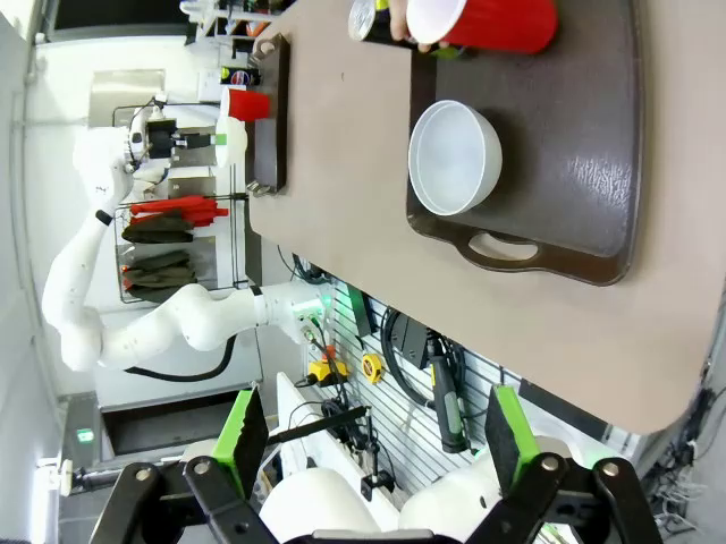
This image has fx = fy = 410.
The 3D distance between the point at (557, 27) and the point at (40, 367) comes to 481.2cm.
Going straight from the point at (692, 448) to the point at (596, 291) covers 100.3cm.
The 3D distance between the point at (252, 58) and the point at (44, 447) comes to 421.7cm.
In this image, the depth of the point at (557, 27) is roughly 30.0cm.
